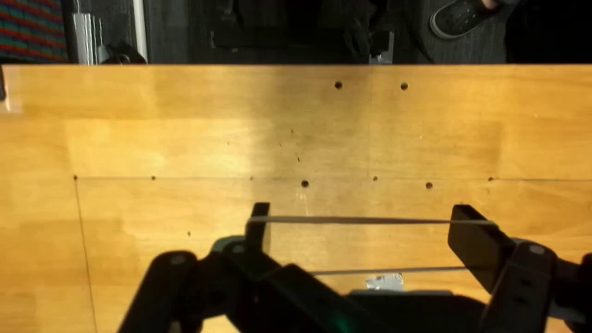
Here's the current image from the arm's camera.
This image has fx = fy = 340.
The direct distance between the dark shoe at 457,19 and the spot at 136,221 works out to one hundred twenty-four centimetres.
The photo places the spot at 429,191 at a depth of forty-four centimetres.
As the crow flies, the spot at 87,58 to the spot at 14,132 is one hundred two centimetres.
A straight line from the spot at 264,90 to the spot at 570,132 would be thirty-nine centimetres long.
